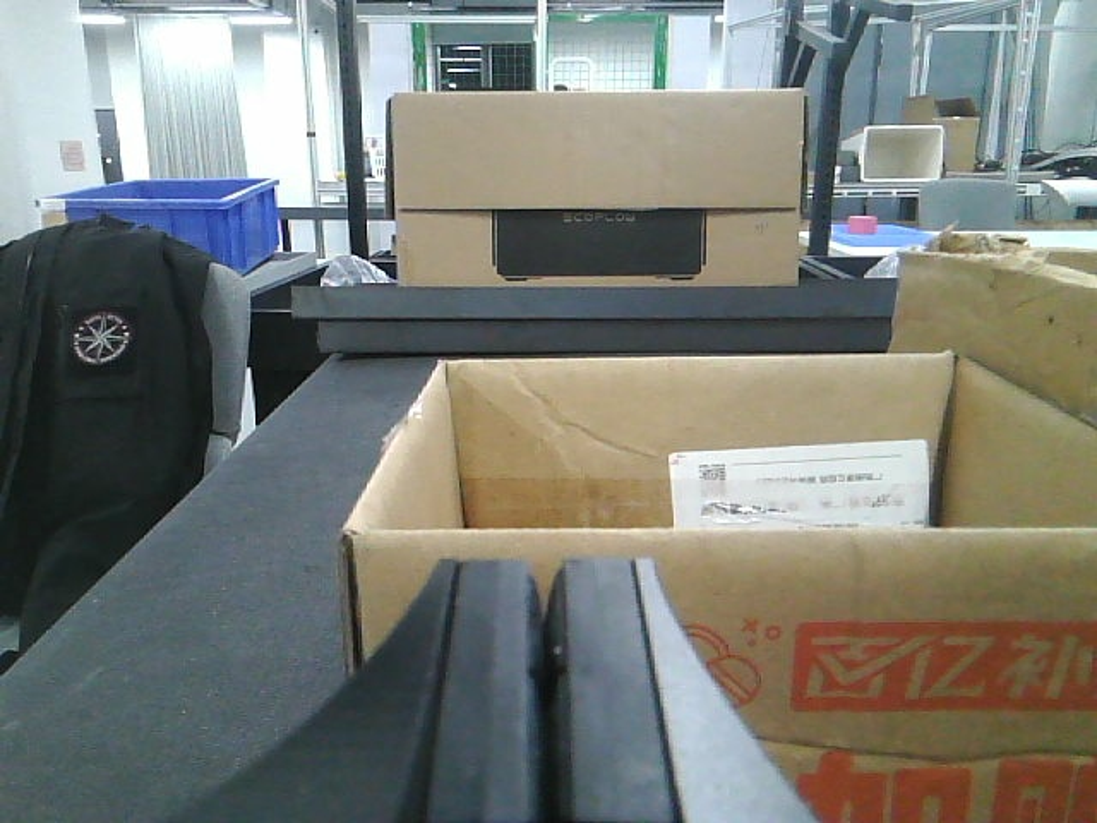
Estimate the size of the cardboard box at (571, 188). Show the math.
Actual size ≈ 47.0 cm
Edges: (395, 190), (801, 186)
Size in the image = √((801 - 395)² + (190 - 186)²) = 406 px
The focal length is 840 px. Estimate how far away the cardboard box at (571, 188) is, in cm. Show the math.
Depth = focal length · actual size / size in the image = 840 · 47.0 / 406 = 97.2 cm
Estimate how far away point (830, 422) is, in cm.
34.1
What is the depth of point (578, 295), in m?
0.969
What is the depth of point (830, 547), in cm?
19.9
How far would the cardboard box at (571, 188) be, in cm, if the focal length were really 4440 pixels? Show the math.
Depth = focal length · actual size / size in the image = 4440 · 47.0 / 406 = 514.0 cm
